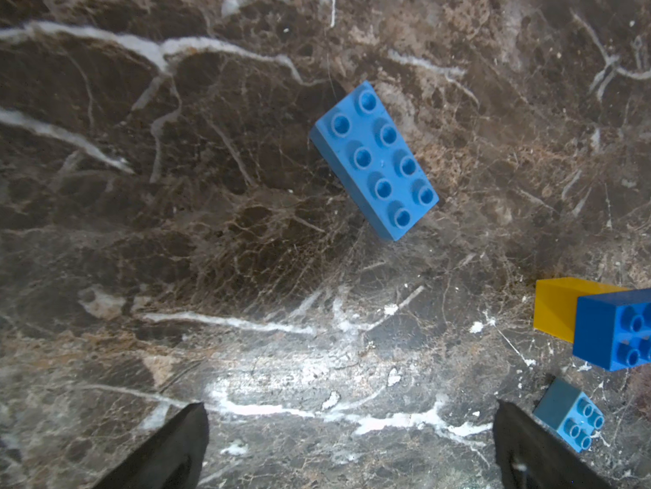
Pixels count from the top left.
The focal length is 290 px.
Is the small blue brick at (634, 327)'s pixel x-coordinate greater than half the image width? yes
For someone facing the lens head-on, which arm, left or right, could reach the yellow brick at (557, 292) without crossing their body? left
